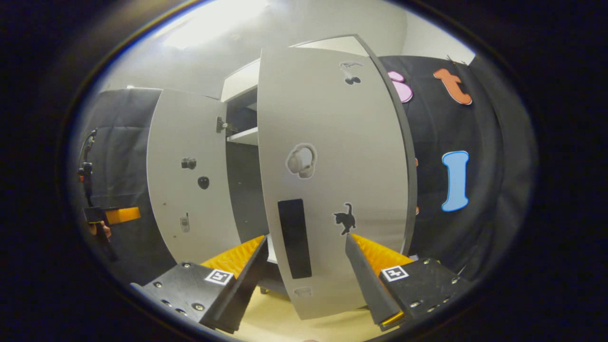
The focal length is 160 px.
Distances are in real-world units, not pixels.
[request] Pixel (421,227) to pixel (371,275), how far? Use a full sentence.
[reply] Measured point to point, pixel (421,227) and pixel (371,275) are 639 millimetres apart.
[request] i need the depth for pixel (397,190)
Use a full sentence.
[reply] The depth of pixel (397,190) is 228 millimetres.
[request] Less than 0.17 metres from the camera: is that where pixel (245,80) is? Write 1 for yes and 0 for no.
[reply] 0
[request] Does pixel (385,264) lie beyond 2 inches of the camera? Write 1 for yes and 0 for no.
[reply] 1
